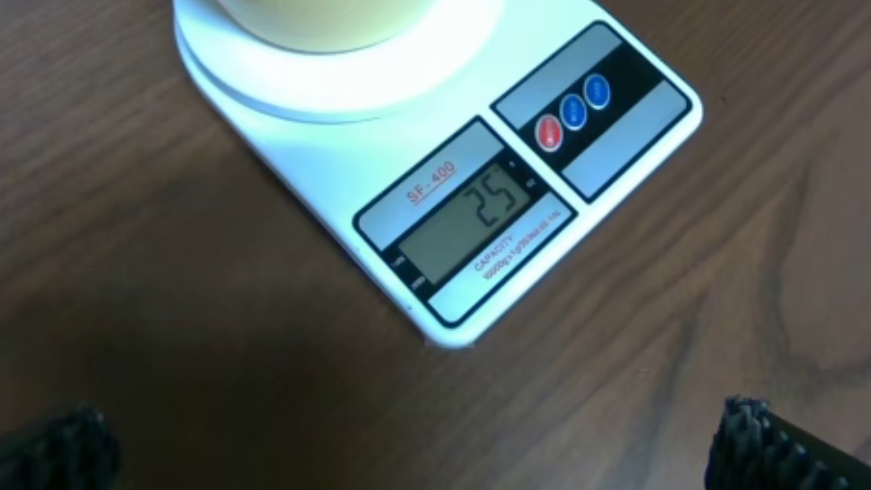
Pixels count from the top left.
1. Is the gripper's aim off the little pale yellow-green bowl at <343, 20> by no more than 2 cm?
No.
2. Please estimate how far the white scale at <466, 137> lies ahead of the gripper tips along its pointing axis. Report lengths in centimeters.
Approximately 16.4 cm.
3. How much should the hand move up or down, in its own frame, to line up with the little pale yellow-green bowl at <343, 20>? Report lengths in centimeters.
Move the gripper 4.0 cm up.
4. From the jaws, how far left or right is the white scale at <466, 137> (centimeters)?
My estimate is 1.9 cm to the right.
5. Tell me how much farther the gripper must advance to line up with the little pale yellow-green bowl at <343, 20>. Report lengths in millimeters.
About 157 mm, forward only.
